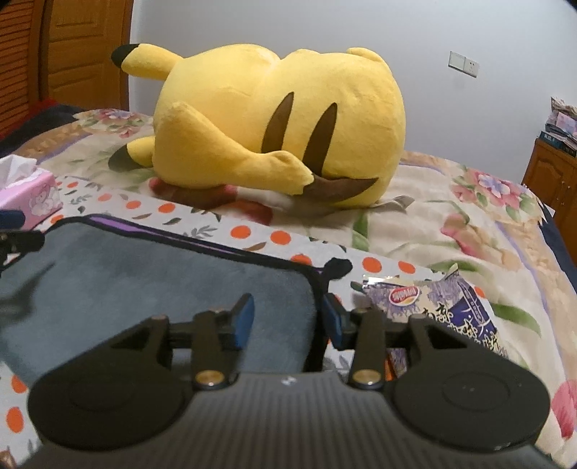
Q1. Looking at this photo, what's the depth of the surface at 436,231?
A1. Depth: 355mm.

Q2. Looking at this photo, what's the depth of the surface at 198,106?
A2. Depth: 297mm.

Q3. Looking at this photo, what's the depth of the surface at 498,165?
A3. Depth: 1135mm.

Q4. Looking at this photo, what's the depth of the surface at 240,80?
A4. Depth: 302mm.

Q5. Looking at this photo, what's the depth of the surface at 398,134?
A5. Depth: 296mm.

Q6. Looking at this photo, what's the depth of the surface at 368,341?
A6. Depth: 73mm.

